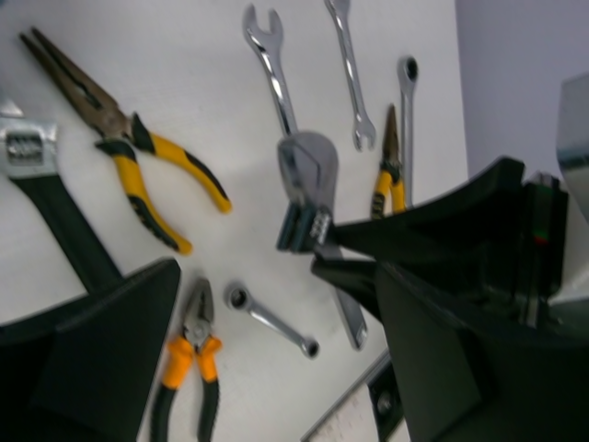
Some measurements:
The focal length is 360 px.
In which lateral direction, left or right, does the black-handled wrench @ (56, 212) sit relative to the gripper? left
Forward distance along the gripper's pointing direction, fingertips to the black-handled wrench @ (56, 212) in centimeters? 5.7
